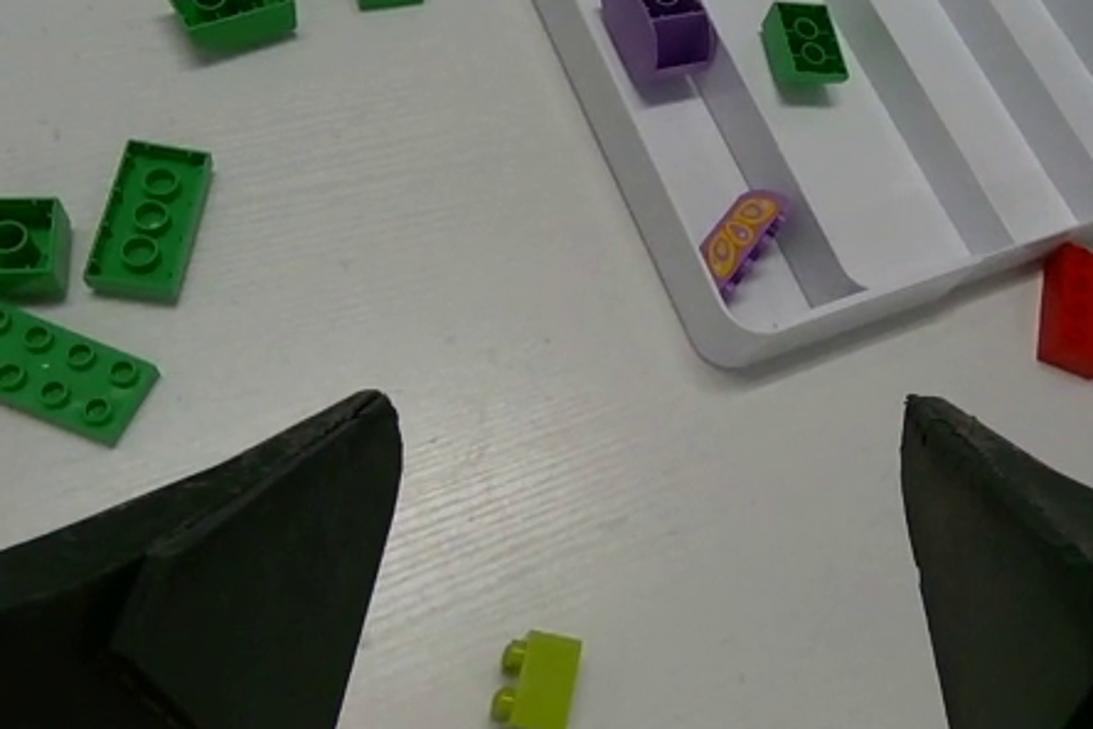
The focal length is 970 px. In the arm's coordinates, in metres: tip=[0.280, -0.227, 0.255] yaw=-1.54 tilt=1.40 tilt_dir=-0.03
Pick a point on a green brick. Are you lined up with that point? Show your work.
Green brick: pixel (803, 43)
Where the gripper would land if it went straight down: (460, 659)
Error right in the image ≈ 0.138 m
Error up in the image ≈ 0.307 m
Image right, in the arm's axes = (cos(yaw), sin(yaw)) = (cos(-1.54), sin(-1.54)) = (0.031, -1.000)
Image up, in the arm's axes = (-sin(yaw), cos(yaw)) = (1.000, 0.031)
Move = error right × image right + error up × image up = 0.138 × (0.031, -1.000) + 0.307 × (1.000, 0.031) = (0.311, -0.128) m
Goal = tip + move = (0.280, -0.227) + (0.311, -0.128) = (0.591, -0.355) m
Distance to move = √(0.311² + (-0.128)²) = 0.336 m
Lined up (within 0.02 m)? 0.336 ≥ 0.02, so no
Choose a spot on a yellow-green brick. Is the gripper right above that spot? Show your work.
Yellow-green brick: pixel (540, 683)
Where the gripper would land if it went straight down: (460, 659)
Error right in the image ≈ 0.025 m
Error up in the image ≈ -0.011 m
Image right, in the arm's axes = (cos(yaw), sin(yaw)) = (cos(-1.54), sin(-1.54)) = (0.031, -1.000)
Image up, in the arm's axes = (-sin(yaw), cos(yaw)) = (1.000, 0.031)
Move = error right × image right + error up × image up = 0.025 × (0.031, -1.000) + (-0.011) × (1.000, 0.031) = (-0.010, -0.025) m
Goal = tip + move = (0.280, -0.227) + (-0.010, -0.025) = (0.270, -0.252) m
Distance to move = √((-0.010)² + (-0.025)²) = 0.027 m
Lined up (within 0.02 m)? 0.027 ≥ 0.02, so no
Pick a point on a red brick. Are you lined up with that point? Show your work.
Red brick: pixel (1079, 309)
Where the gripper would land if it went straight down: (460, 659)
Error right in the image ≈ 0.285 m
Error up in the image ≈ 0.178 m
Image right, in the arm's axes = (cos(yaw), sin(yaw)) = (cos(-1.54), sin(-1.54)) = (0.031, -1.000)
Image up, in the arm's axes = (-sin(yaw), cos(yaw)) = (1.000, 0.031)
Move = error right × image right + error up × image up = 0.285 × (0.031, -1.000) + 0.178 × (1.000, 0.031) = (0.187, -0.279) m
Goal = tip + move = (0.280, -0.227) + (0.187, -0.279) = (0.467, -0.506) m
Distance to move = √(0.187² + (-0.279)²) = 0.336 m
Lined up (within 0.02 m)? 0.336 ≥ 0.02, so no
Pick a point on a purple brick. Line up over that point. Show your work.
Purple brick: pixel (658, 23)
Where the gripper would land if it went straight down: (460, 659)
Error right in the image ≈ 0.054 m
Error up in the image ≈ 0.277 m
Image right, in the arm's axes = (cos(yaw), sin(yaw)) = (cos(-1.54), sin(-1.54)) = (0.031, -1.000)
Image up, in the arm's axes = (-sin(yaw), cos(yaw)) = (1.000, 0.031)
Move = error right × image right + error up × image up = 0.054 × (0.031, -1.000) + 0.277 × (1.000, 0.031) = (0.279, -0.045) m
Goal = tip + move = (0.280, -0.227) + (0.279, -0.045) = (0.559, -0.272) m
Distance to move = √(0.279² + (-0.045)²) = 0.283 m
Lined up already (within 0.02 m)? 0.283 ≥ 0.02, so no
